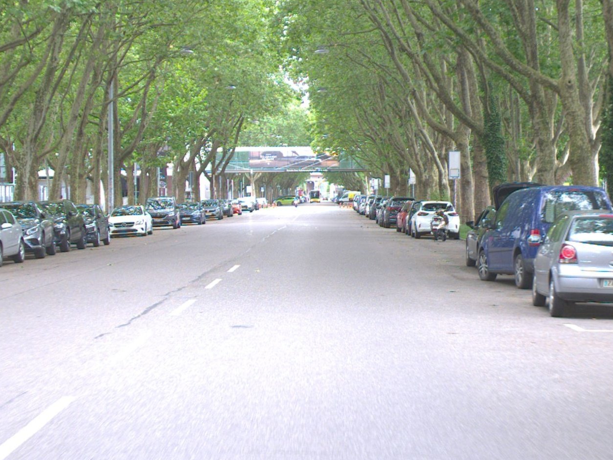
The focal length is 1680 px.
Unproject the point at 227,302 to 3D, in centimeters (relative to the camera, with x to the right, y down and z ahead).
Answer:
(-118, 107, 2489)

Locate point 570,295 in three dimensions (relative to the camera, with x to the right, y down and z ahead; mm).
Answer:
(3533, 872, 22485)

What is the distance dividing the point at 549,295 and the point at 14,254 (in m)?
19.0

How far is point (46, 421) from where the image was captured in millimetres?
11477

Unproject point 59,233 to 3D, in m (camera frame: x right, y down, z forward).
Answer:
(-6.81, 0.10, 46.27)

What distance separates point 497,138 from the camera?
210 feet

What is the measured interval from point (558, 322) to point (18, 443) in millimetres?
12622

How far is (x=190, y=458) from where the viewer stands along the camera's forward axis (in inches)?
391

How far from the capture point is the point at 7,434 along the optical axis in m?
11.0

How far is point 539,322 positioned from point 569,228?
2767 millimetres

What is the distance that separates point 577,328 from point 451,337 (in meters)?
2.56

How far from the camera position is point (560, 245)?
24.8 metres

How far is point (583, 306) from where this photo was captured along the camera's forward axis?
22.7 meters

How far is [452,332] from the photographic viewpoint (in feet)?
65.8

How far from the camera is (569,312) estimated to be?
22642 mm

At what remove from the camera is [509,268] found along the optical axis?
31.7m
